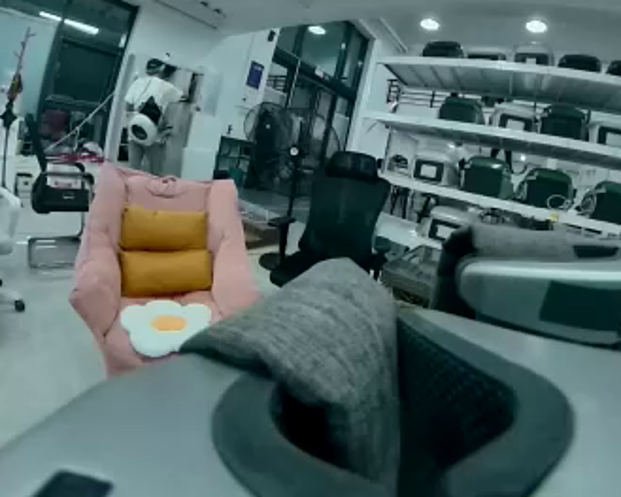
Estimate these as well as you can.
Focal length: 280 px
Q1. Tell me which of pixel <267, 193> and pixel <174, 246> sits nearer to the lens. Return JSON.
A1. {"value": "pixel <174, 246>"}

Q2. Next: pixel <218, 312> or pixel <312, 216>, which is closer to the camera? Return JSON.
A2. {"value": "pixel <218, 312>"}

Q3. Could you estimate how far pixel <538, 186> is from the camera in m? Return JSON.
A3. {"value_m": 1.34}

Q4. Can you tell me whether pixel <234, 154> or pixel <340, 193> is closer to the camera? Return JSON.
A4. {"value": "pixel <340, 193>"}

